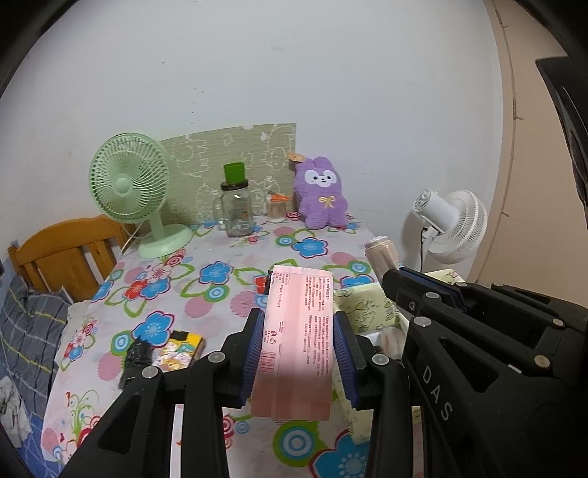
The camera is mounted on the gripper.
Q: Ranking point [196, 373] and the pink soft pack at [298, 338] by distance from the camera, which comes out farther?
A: the pink soft pack at [298, 338]
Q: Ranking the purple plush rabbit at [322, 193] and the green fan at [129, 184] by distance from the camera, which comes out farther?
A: the purple plush rabbit
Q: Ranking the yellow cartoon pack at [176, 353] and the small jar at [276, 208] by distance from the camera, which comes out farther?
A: the small jar
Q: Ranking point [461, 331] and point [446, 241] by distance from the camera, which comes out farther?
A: point [446, 241]
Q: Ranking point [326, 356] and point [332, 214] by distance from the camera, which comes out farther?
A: point [332, 214]
